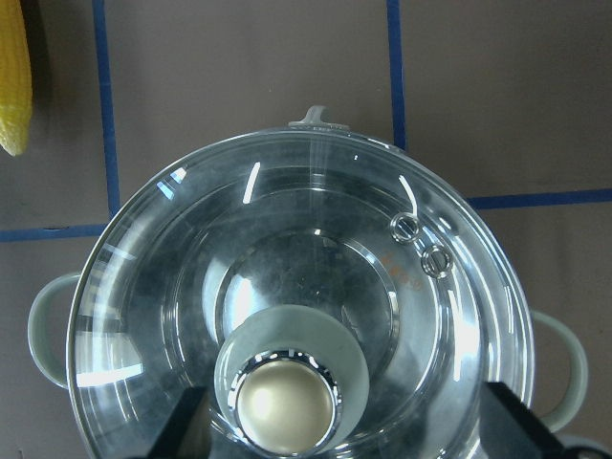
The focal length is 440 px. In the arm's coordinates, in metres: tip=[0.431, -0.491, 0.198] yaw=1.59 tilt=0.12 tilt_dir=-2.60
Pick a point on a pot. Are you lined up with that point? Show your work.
Pot: at (292, 246)
Where the gripper would land: (341, 371)
Error right in the picture ≈ -0.032 m
Error up in the picture ≈ 0.050 m
Picture right, in the arm's axes = (cos(yaw), sin(yaw)) = (cos(1.59), sin(1.59)) = (-0.019, 1.000)
Picture up, in the arm's axes = (-sin(yaw), cos(yaw)) = (-1.000, -0.019)
Move = error right × picture right + error up × picture up = -0.032 × (-0.019, 1.000) + 0.050 × (-1.000, -0.019) = (-0.049, -0.033) m
New position = tip + move = (0.431, -0.491) + (-0.049, -0.033) = (0.382, -0.524) m
Distance to move = √((-0.049)² + (-0.033)²) = 0.059 m
Lined up (within 0.02 m)? 0.059 ≥ 0.02, so no
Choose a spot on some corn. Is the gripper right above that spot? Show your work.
Corn: at (15, 76)
Where the gripper would land: (341, 371)
Error right in the picture ≈ -0.248 m
Error up in the picture ≈ 0.185 m
Picture right, in the arm's axes = (cos(yaw), sin(yaw)) = (cos(1.59), sin(1.59)) = (-0.019, 1.000)
Picture up, in the arm's axes = (-sin(yaw), cos(yaw)) = (-1.000, -0.019)
Move = error right × picture right + error up × picture up = -0.248 × (-0.019, 1.000) + 0.185 × (-1.000, -0.019) = (-0.180, -0.252) m
New position = tip + move = (0.431, -0.491) + (-0.180, -0.252) = (0.251, -0.743) m
Distance to move = √((-0.180)² + (-0.252)²) = 0.310 m
Lined up (within 0.02 m)? 0.310 ≥ 0.02, so no
